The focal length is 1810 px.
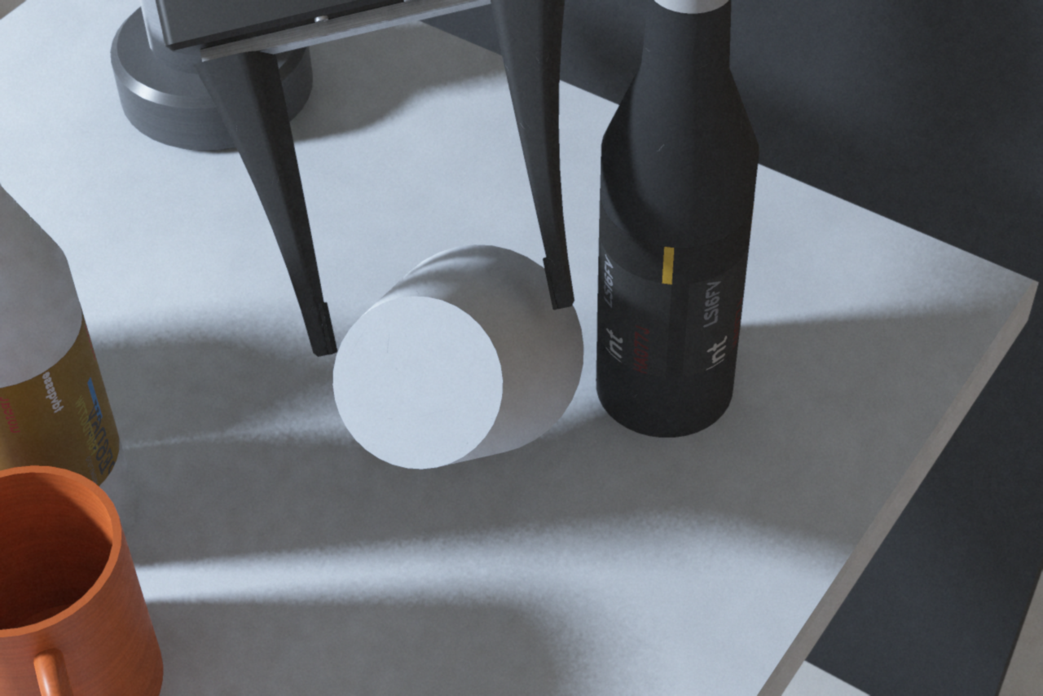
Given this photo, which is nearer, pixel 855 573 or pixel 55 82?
pixel 855 573

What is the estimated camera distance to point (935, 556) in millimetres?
1358

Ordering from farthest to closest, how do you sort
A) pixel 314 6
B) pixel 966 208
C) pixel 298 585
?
pixel 966 208 → pixel 298 585 → pixel 314 6

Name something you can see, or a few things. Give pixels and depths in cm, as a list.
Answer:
- cup (459,360): 62.3 cm

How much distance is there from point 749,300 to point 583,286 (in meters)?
0.076

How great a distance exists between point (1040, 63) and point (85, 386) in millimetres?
591

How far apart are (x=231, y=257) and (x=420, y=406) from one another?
250 millimetres

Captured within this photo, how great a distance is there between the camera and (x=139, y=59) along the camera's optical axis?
2.915 feet

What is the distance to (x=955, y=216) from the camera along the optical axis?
44.30 inches

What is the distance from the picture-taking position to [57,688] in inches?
23.85

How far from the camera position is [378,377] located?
628 millimetres

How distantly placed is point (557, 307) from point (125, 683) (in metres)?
0.209

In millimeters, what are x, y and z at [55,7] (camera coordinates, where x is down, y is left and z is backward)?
(-183, 251, -973)

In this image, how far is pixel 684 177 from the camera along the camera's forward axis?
2.174 ft

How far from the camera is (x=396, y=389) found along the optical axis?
627mm

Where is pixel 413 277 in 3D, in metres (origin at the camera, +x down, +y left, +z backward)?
(-0.026, 0.040, -0.673)

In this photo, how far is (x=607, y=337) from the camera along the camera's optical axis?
2.449 feet

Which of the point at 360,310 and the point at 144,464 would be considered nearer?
the point at 144,464
